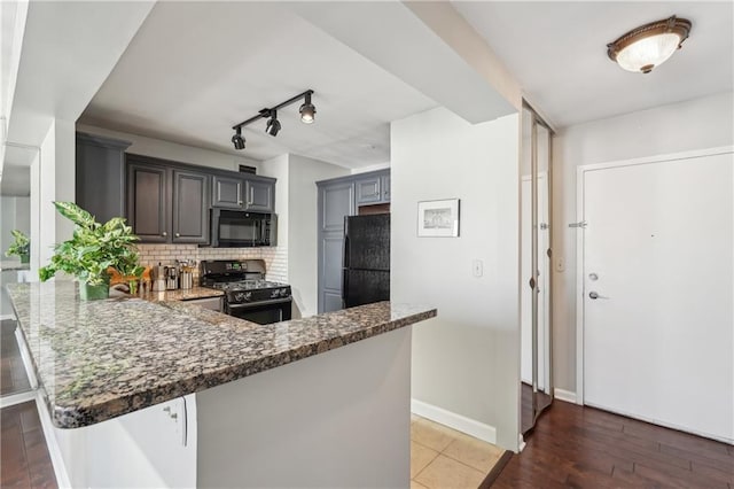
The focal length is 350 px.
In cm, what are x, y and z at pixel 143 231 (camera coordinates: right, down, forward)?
(-210, -12, 329)

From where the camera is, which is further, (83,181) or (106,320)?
(83,181)

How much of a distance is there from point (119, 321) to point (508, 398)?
220cm

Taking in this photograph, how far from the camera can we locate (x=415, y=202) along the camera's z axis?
2.78m

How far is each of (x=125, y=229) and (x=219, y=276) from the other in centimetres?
251

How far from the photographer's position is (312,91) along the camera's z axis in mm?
2422

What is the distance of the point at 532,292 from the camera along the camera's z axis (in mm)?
2549

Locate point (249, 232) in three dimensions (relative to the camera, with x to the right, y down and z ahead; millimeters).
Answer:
(-1375, -141, 4090)

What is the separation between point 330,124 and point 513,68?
1580 mm

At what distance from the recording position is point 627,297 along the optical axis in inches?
108

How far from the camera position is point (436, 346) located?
2.66 m

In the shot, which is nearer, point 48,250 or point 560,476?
point 560,476

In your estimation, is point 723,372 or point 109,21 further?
point 723,372

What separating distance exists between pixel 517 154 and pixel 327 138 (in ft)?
6.35

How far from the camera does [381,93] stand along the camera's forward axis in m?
2.47

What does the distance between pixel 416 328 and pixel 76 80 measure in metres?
2.65

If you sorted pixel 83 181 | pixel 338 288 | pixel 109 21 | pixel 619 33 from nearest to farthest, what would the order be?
1. pixel 109 21
2. pixel 619 33
3. pixel 83 181
4. pixel 338 288

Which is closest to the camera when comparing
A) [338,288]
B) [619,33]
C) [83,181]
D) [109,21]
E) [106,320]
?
[106,320]

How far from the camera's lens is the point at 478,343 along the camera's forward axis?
95.4 inches

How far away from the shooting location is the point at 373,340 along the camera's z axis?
127 cm

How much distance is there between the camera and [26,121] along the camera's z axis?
91.7 inches

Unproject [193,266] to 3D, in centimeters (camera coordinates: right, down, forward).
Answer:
(-193, 25, 388)

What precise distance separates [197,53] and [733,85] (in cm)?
336
